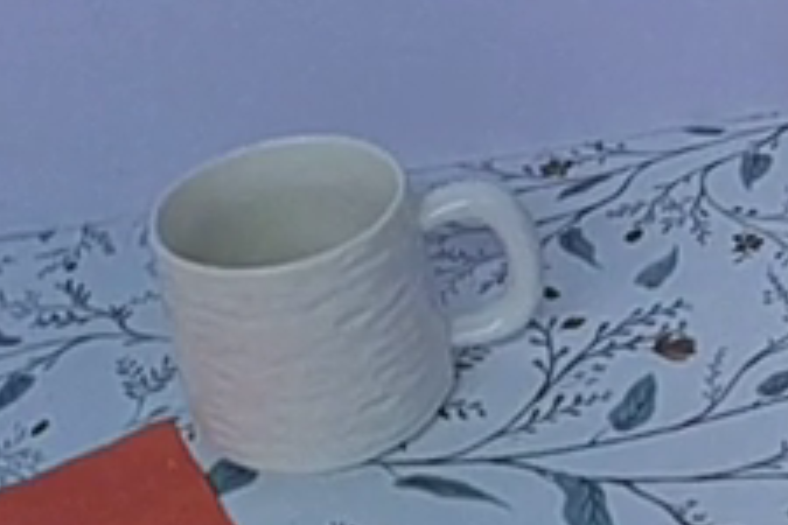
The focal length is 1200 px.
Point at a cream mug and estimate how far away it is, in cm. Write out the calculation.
Position in the image: (320, 337)
Endpoints: (175, 333), (538, 253)
Span in pixels = sqrt((538 - 175)^2 + (333 - 253)^2) = 372 px
True span: about 12.8 cm
Depth = focal length * true span / span in pixels = 1200 * 12.8 / 372 = 41.3 cm
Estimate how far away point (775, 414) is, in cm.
39.3
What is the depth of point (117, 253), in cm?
55.8
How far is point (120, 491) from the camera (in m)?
0.413
